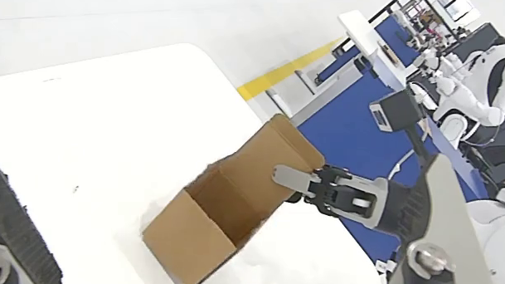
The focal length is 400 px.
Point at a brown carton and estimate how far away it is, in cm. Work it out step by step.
Location: (189, 222)
Opposite edges: (162, 264), (301, 135)
Size in the image = sqrt((301 - 162)**2 + (264 - 135)**2) = 190 px
True size ~ 20.7 cm
Distance from the camera = focal length * true size / size in the image = 400 * 20.7 / 190 = 43.6 cm
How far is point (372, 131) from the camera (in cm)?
125.6
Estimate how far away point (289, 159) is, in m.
0.431
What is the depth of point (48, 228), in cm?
36.5
